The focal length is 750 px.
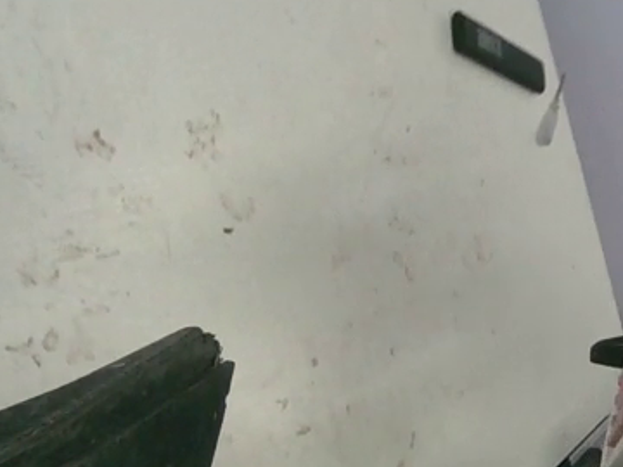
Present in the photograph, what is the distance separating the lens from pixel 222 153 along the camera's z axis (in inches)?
19.06

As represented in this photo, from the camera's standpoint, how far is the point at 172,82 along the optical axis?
468mm

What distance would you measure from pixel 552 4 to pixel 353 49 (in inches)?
16.04

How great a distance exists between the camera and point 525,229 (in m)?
0.719

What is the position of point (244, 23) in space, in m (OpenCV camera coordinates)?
(-0.041, -0.138, 0.518)

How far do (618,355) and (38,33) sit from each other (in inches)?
13.01

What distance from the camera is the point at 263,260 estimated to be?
19.21 inches

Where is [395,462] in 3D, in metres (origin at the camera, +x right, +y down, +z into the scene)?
(0.061, 0.165, 0.533)

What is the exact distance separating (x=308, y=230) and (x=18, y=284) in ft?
0.629

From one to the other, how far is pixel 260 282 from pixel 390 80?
0.225 m

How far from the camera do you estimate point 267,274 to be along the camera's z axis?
1.604 ft

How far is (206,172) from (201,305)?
8.1 cm

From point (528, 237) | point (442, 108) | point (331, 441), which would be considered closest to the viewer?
point (331, 441)

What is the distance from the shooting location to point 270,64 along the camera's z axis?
0.527m

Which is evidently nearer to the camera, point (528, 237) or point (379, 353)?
point (379, 353)

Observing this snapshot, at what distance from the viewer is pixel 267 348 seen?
0.477 meters

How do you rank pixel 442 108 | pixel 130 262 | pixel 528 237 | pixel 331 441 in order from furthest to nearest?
pixel 528 237 → pixel 442 108 → pixel 331 441 → pixel 130 262

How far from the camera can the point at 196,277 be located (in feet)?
1.486

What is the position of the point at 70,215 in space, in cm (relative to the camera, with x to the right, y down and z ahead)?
(-11.8, -0.9, 41.0)

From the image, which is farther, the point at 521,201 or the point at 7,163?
the point at 521,201

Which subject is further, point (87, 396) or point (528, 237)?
point (528, 237)

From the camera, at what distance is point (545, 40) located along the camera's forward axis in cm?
83.1

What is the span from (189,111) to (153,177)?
0.168ft
